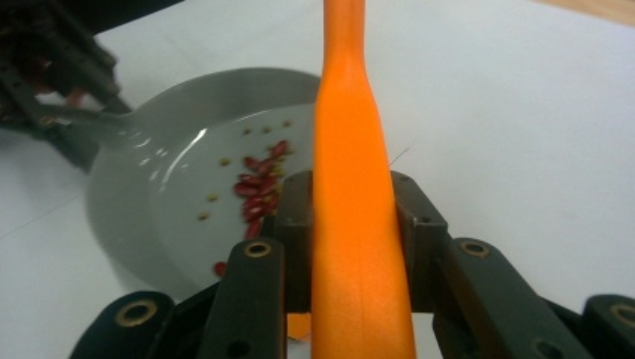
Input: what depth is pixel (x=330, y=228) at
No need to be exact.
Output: 82 millimetres
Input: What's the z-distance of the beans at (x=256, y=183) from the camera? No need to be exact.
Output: 213 millimetres
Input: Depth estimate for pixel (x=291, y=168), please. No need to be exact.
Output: 219 millimetres
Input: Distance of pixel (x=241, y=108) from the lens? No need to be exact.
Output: 255 millimetres
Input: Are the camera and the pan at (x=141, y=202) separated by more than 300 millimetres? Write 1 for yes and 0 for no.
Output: 0
